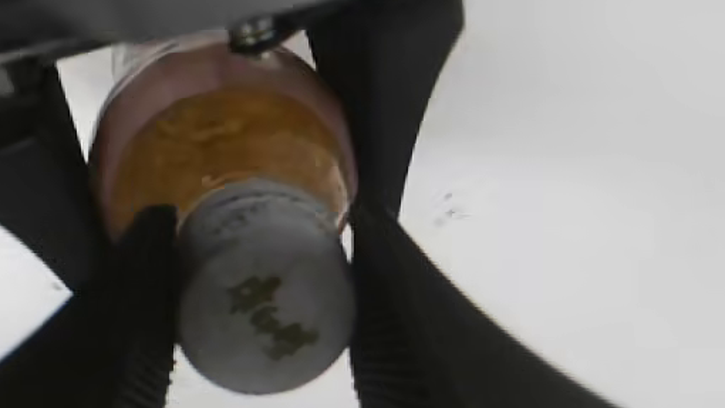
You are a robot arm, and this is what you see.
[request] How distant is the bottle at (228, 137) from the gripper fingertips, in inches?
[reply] Around 1.0 in, I'd say.
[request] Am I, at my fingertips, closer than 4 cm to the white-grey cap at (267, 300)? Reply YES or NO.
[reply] YES
